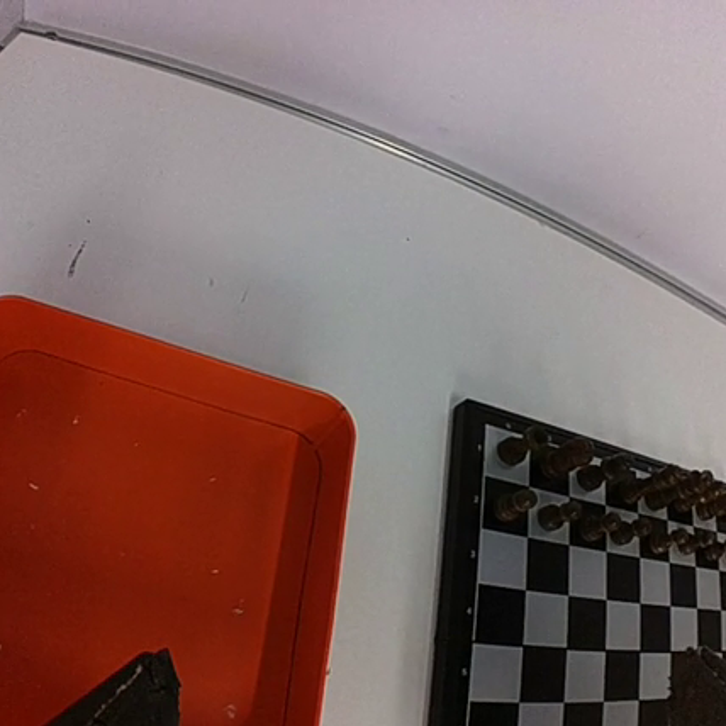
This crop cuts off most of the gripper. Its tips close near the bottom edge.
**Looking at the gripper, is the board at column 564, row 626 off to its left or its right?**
Right.

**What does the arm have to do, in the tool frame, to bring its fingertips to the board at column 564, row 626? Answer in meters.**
Right by 0.081 m / down by 0.169 m / forward by 0.164 m.

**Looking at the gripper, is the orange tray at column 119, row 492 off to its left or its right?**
Left.

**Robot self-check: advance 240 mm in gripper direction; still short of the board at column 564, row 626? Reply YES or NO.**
NO.

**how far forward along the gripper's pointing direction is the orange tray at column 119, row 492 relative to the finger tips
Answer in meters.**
0.142 m.

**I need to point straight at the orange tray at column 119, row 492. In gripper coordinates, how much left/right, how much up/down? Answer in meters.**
Left by 0.147 m / down by 0.060 m.

